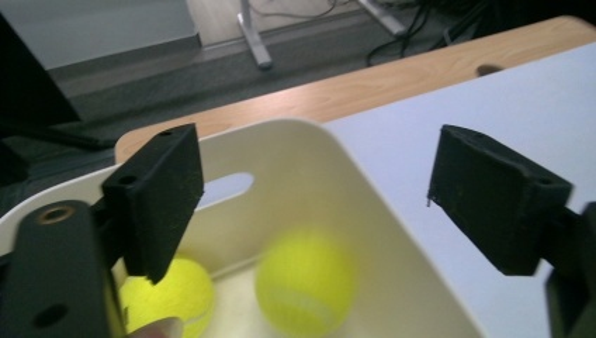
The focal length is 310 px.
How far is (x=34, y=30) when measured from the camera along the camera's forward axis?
1.351 meters

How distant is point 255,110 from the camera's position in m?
0.421

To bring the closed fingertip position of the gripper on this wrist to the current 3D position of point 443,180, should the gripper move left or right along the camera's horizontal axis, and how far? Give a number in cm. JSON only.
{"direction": "right", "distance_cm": 4.1}

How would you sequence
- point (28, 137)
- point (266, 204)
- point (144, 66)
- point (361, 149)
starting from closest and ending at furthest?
point (266, 204), point (361, 149), point (28, 137), point (144, 66)

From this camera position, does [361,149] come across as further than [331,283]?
Yes

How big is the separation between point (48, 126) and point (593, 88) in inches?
59.99

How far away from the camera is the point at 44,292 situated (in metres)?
0.050

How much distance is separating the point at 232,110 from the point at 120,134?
43.31 inches

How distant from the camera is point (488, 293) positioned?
254 mm

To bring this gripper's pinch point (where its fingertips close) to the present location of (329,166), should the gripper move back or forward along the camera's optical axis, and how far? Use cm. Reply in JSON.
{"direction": "forward", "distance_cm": 7.4}

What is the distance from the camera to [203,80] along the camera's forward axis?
1.499 meters

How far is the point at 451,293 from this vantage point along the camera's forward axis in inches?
4.66

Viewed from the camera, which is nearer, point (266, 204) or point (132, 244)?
point (132, 244)

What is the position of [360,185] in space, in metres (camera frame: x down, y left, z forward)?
(0.008, -0.032, 0.157)

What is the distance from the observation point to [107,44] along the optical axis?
1502 millimetres

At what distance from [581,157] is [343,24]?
1715mm

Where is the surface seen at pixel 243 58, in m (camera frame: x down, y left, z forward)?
(-0.585, 0.285, 1.611)

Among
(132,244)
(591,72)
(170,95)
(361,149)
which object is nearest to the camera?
(132,244)

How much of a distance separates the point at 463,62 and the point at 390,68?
0.122 m

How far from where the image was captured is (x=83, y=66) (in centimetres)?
151.9

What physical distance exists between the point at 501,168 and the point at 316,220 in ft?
0.551

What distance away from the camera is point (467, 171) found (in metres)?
0.085

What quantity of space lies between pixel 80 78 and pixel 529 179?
6.183 feet

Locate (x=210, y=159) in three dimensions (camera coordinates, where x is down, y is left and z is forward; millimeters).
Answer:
(-6, 52, 180)

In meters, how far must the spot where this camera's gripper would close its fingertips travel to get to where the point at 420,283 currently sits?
0.082

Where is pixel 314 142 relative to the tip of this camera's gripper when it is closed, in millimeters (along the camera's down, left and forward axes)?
(-11, -5, 72)

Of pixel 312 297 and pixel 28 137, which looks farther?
pixel 28 137
